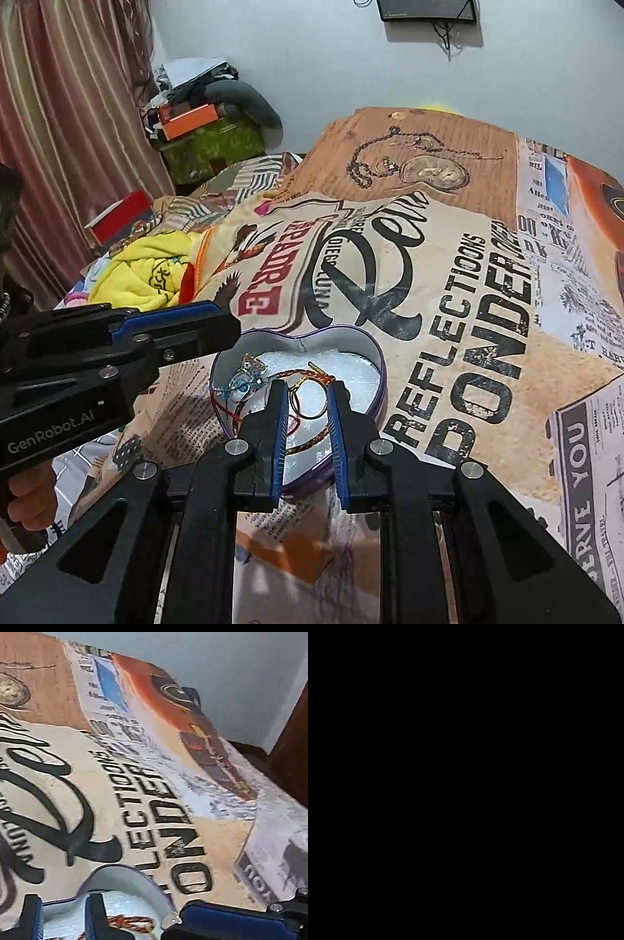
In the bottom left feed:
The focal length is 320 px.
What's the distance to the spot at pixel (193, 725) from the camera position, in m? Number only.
0.705
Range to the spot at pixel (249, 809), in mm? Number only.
399
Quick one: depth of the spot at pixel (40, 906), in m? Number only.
0.103
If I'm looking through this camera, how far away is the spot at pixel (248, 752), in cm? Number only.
232.7
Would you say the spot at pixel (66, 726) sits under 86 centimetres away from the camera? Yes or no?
yes
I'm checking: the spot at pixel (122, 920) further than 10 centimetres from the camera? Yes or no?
yes
